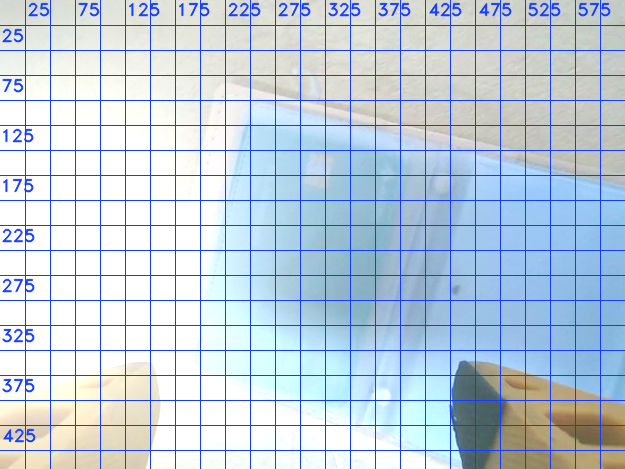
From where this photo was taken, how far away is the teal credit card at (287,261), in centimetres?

14.8cm

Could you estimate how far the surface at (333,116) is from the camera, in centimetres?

14.6cm

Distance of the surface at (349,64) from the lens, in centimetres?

14.7cm

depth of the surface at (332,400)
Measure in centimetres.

14.9cm

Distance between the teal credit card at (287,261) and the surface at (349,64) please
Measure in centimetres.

7.1cm

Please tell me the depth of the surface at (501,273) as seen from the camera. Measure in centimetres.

13.7cm

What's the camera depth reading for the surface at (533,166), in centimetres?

13.5cm

